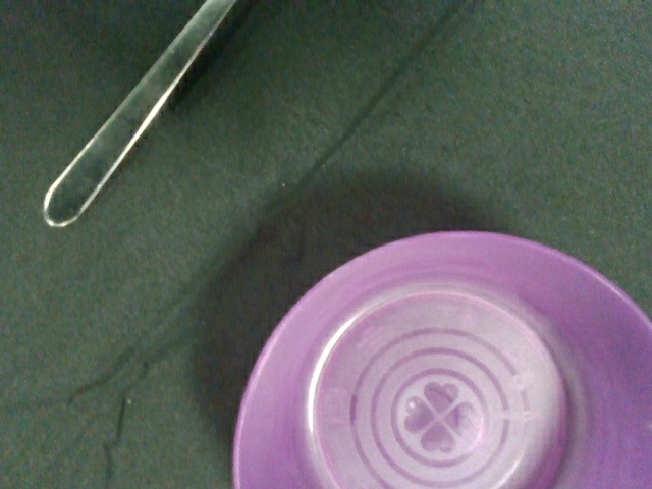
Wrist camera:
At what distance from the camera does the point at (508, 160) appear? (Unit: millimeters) Roughly 205 mm from the viewpoint.
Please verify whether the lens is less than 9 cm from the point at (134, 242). nope
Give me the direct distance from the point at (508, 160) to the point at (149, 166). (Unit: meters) Around 0.120 m, point to point.
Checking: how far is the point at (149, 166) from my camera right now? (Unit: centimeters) Estimated at 21.0 cm.
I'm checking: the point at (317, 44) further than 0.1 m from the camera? yep
